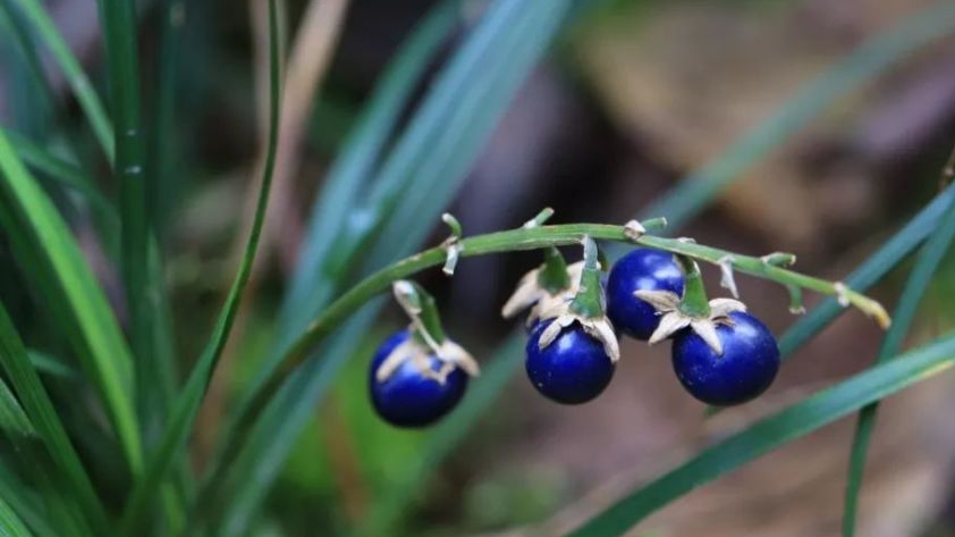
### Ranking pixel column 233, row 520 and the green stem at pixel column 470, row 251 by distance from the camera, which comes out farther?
pixel column 233, row 520

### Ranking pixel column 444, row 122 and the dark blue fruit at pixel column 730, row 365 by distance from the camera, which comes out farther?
pixel column 444, row 122

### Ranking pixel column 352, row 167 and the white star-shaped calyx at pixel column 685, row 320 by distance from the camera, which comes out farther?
pixel column 352, row 167

